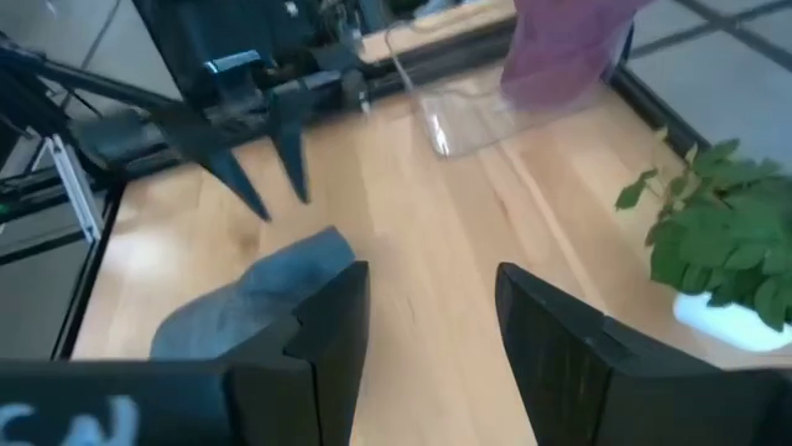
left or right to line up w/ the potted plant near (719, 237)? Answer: right
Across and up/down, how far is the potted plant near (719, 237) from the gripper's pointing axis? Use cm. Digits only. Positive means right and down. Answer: [18.3, 3.6]
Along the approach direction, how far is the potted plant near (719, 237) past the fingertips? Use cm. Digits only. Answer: 12.5
